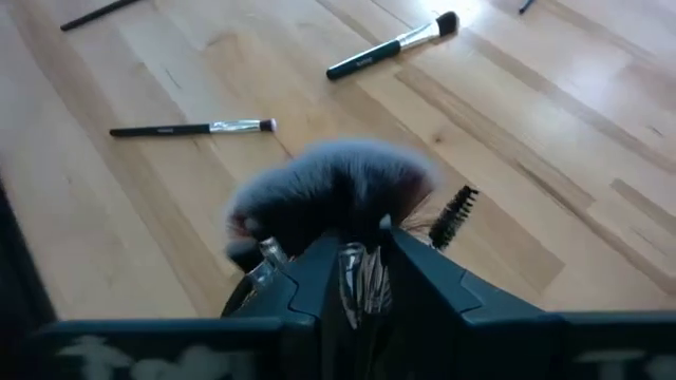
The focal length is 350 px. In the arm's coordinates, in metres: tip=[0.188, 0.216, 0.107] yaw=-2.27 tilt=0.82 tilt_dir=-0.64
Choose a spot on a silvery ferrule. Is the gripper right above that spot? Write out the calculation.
Silvery ferrule: at (354, 277)
Going straight down, the gripper lands at: (369, 245)
Gap right in the picture ≈ -0.004 m
Gap up in the picture ≈ -0.010 m
Picture right, in the arm's axes = (cos(yaw), sin(yaw)) = (cos(-2.27), sin(-2.27)) = (-0.644, -0.765)
Picture up, in the arm's axes = (-sin(yaw), cos(yaw)) = (0.765, -0.644)
Move = gap right × picture right + gap up × picture up = -0.004 × (-0.644, -0.765) + (-0.010) × (0.765, -0.644) = (-0.005, 0.010) m
Goal = tip + move = (0.188, 0.216) + (-0.005, 0.010) = (0.183, 0.226) m
Distance to move = √((-0.005)² + 0.010²) = 0.011 m
Lined up (within 0.02 m)? 0.011 < 0.02, so yes
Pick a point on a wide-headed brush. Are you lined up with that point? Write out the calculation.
Wide-headed brush: at (333, 190)
Going straight down, the gripper lands at: (369, 245)
Gap right in the picture ≈ -0.011 m
Gap up in the picture ≈ 0.017 m
Picture right, in the arm's axes = (cos(yaw), sin(yaw)) = (cos(-2.27), sin(-2.27)) = (-0.644, -0.765)
Picture up, in the arm's axes = (-sin(yaw), cos(yaw)) = (0.765, -0.644)
Move = gap right × picture right + gap up × picture up = -0.011 × (-0.644, -0.765) + 0.017 × (0.765, -0.644) = (0.020, -0.003) m
Goal = tip + move = (0.188, 0.216) + (0.020, -0.003) = (0.208, 0.213) m
Distance to move = √(0.020² + (-0.003)²) = 0.02022 m
Lined up (within 0.02 m)? 0.02022 ≥ 0.02, so no
